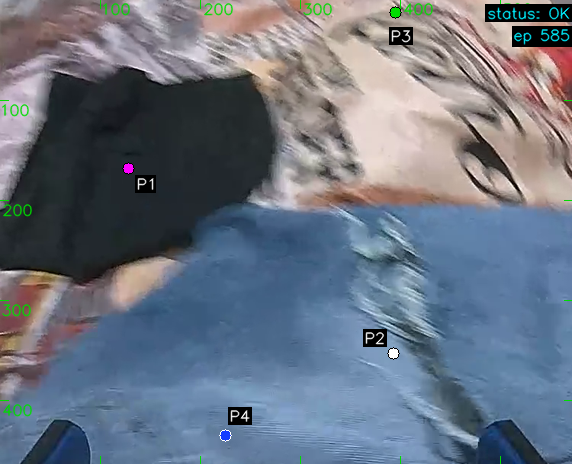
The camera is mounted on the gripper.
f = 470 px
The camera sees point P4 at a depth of 17.3 cm.
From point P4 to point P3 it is 44.6 cm.
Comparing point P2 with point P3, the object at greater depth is point P3.
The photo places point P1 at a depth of 40.3 cm.
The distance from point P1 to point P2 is 30.7 cm.
